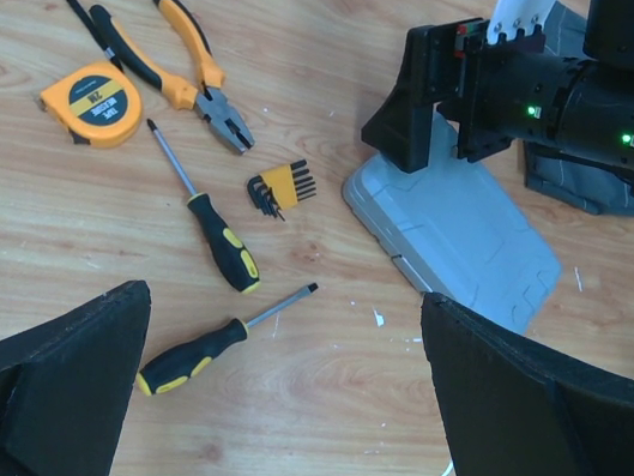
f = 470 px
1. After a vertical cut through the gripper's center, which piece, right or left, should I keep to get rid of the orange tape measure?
right
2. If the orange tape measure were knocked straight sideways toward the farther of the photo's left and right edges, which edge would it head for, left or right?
right
